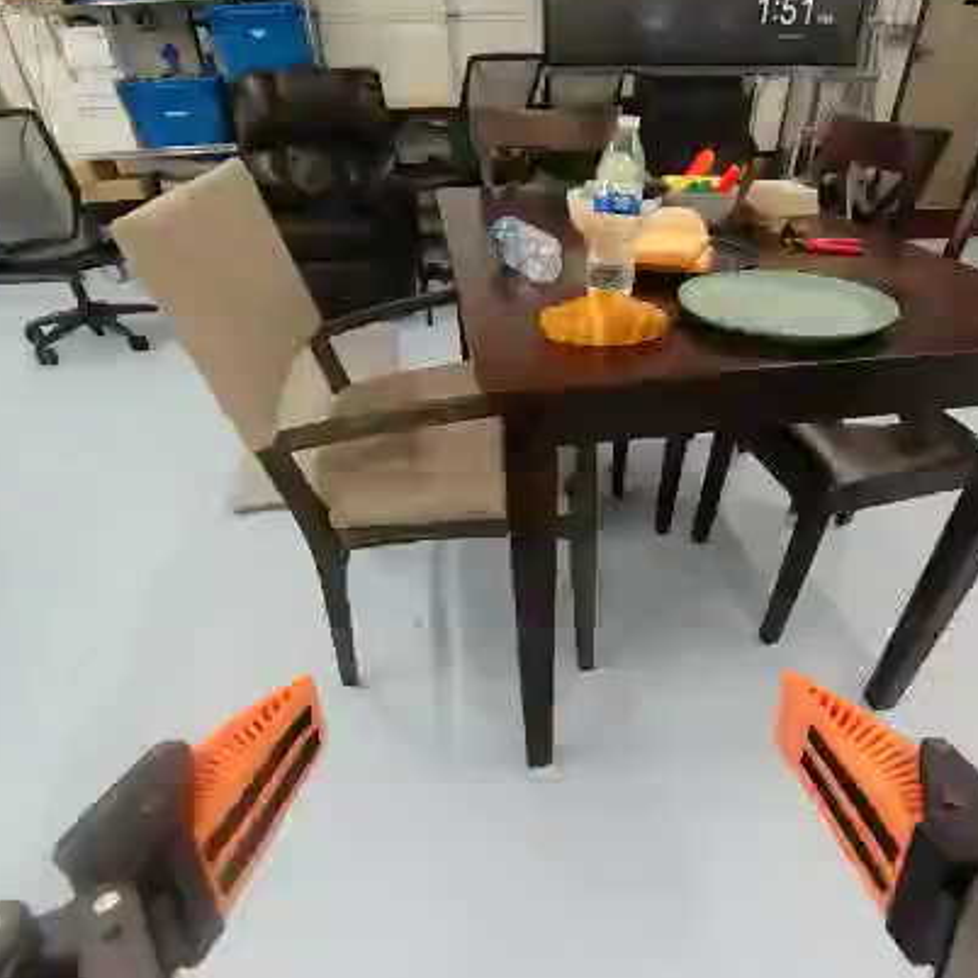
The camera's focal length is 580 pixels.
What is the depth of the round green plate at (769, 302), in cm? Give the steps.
Physical span ≈ 25.2 cm
Opposite edges: (680, 290), (894, 321)
Span in the image = √((894 − 680)² + (321 − 290)²) = 216 px
Distance = focal length × physical span ÷ span in the image = 580 × 25.2 ÷ 216 = 67.7 cm
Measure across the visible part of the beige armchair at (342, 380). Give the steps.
Physical span ≈ 61.3 cm
Opposite edges: (229, 161), (424, 539)
Span in the image = √((424 − 229)² + (539 − 161)²) = 425 px
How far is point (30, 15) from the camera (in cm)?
256.5
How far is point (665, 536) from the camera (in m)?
1.526
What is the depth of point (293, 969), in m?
0.800
